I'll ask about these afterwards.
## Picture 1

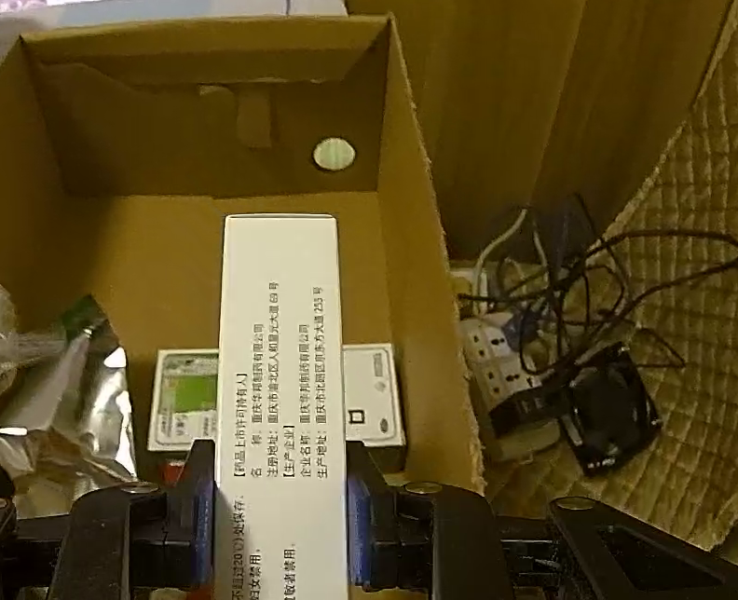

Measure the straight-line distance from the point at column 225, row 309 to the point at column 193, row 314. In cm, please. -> 25.8
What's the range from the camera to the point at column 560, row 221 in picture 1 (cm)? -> 88.6
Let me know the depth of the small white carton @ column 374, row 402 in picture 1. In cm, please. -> 31.4
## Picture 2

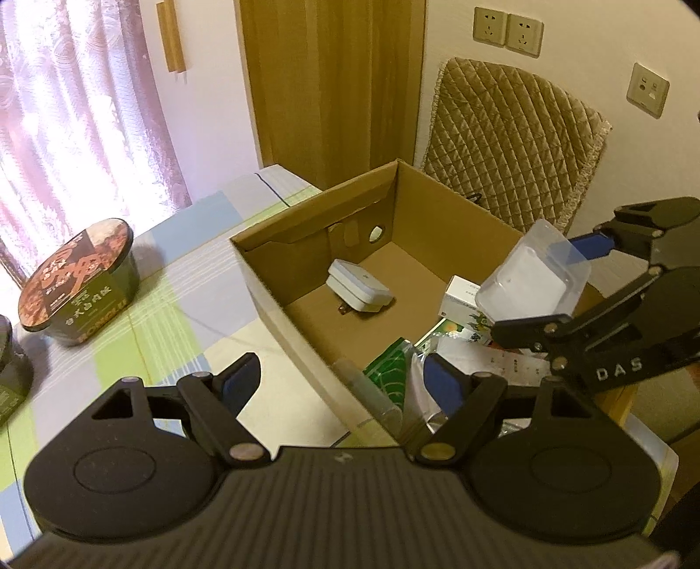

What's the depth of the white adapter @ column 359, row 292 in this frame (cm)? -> 32.4
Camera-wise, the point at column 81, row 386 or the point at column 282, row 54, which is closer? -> point at column 81, row 386
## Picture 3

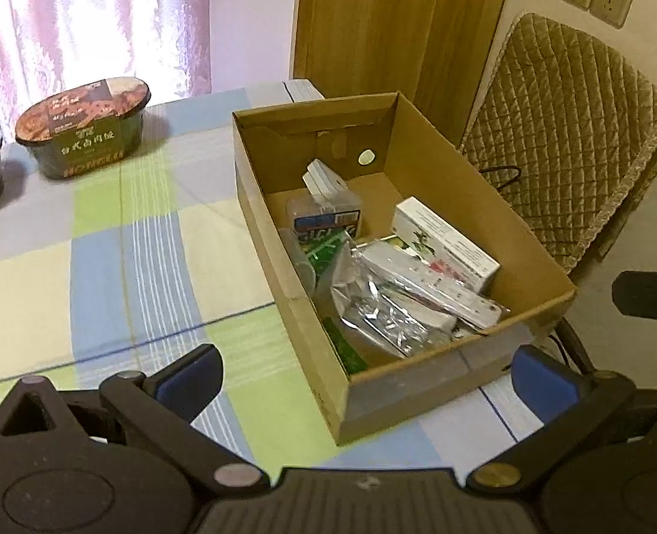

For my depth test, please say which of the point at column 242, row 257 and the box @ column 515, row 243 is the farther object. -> point at column 242, row 257
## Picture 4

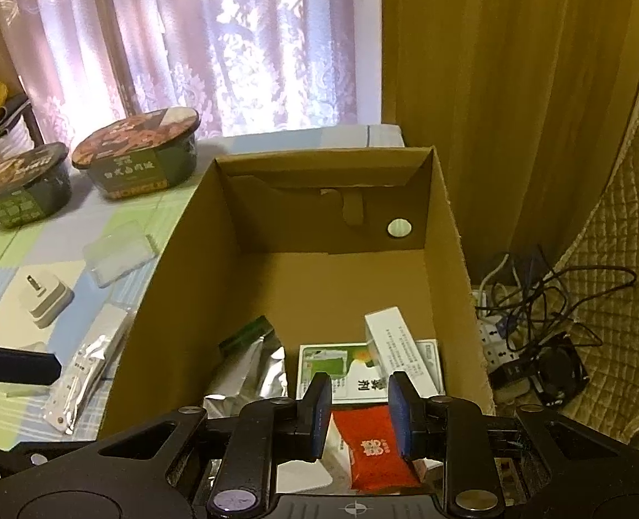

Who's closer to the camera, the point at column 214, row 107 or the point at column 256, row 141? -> point at column 256, row 141
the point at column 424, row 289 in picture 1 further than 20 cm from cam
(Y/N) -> Y
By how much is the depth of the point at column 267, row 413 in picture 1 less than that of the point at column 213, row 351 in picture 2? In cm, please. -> 21.8
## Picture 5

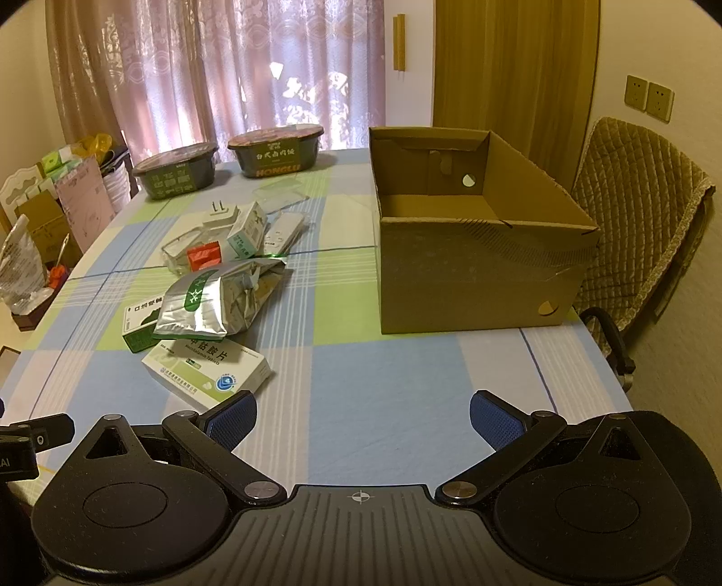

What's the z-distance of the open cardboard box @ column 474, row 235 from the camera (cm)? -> 25.9
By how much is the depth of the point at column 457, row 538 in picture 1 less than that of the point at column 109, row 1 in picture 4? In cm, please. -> 104.0
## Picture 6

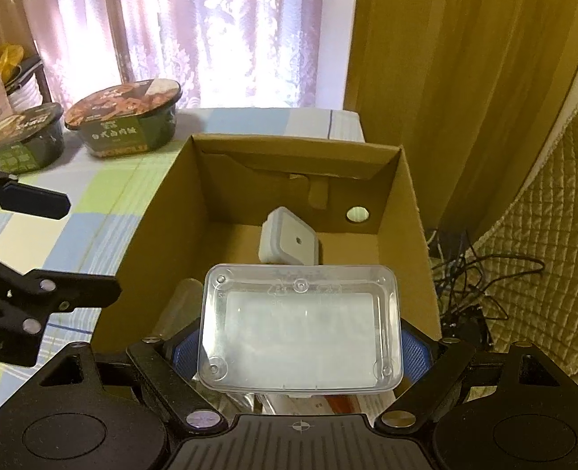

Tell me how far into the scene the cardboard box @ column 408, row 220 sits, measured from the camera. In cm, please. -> 26.3
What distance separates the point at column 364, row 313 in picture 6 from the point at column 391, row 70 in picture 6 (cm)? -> 54.2
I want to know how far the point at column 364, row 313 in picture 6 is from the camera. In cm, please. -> 11.9
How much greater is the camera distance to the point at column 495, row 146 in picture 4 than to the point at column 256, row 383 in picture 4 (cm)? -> 39.1
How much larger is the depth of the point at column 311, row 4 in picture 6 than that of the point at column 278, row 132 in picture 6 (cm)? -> 54.6
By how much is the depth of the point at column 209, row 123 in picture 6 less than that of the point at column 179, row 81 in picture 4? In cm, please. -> 84.9
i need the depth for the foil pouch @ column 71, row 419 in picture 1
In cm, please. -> 26.9
